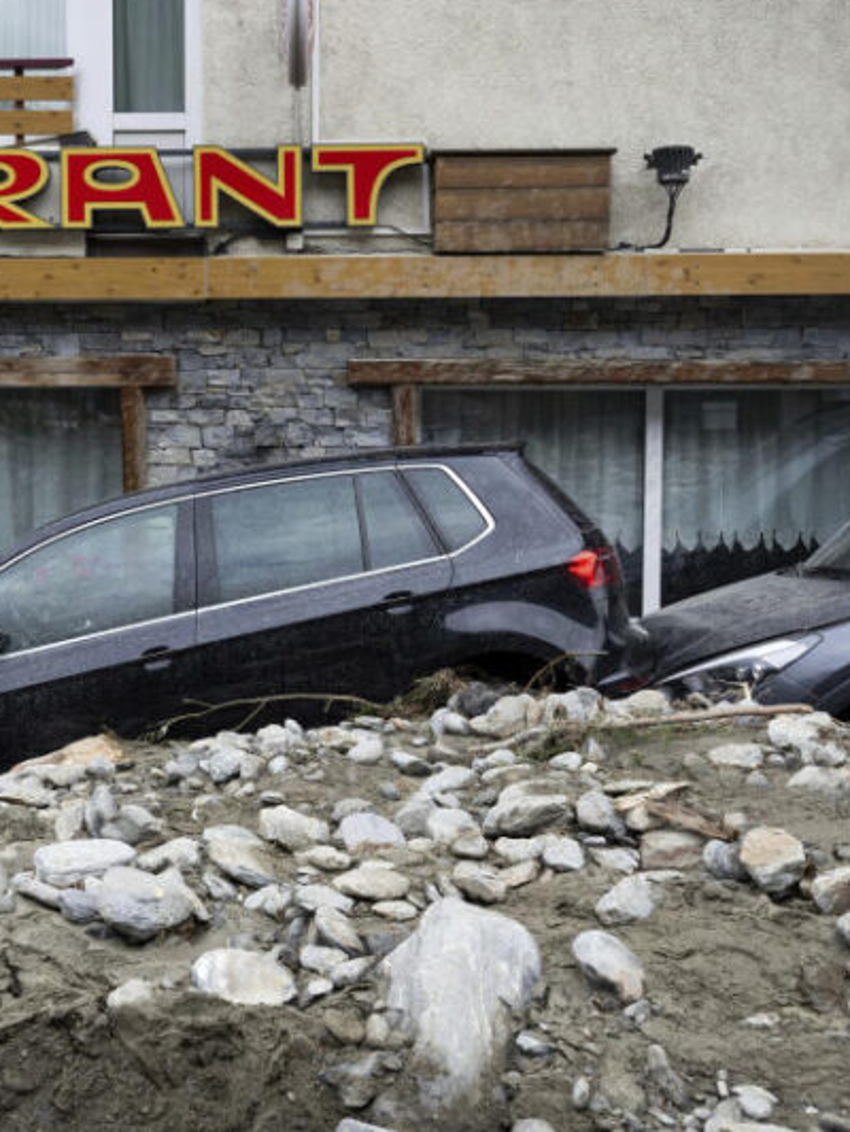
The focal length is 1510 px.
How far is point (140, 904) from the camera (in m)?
3.590
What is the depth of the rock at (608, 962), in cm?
327.0
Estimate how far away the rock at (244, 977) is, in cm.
326.0
